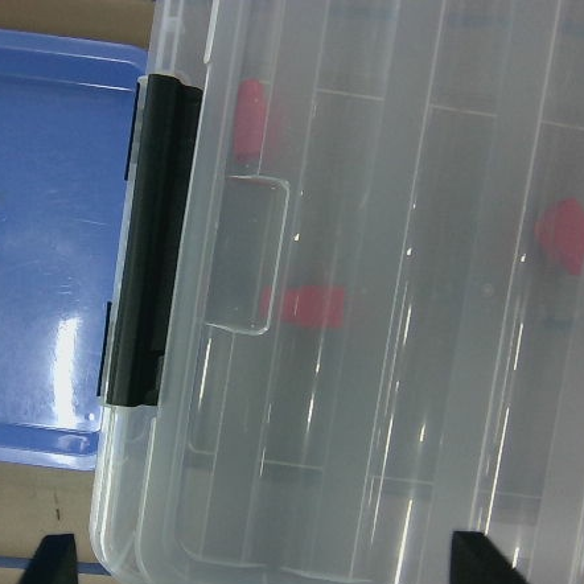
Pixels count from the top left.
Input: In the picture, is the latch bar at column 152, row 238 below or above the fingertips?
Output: In the picture, the latch bar at column 152, row 238 is above the fingertips.
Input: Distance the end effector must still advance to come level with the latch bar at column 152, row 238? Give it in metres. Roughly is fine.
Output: Still 0.18 m.
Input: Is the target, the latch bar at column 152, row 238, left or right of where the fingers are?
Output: Should be left.
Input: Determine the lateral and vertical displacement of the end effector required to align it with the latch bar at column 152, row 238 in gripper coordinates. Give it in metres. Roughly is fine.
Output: You'd move 0.05 m left and 0.08 m up.
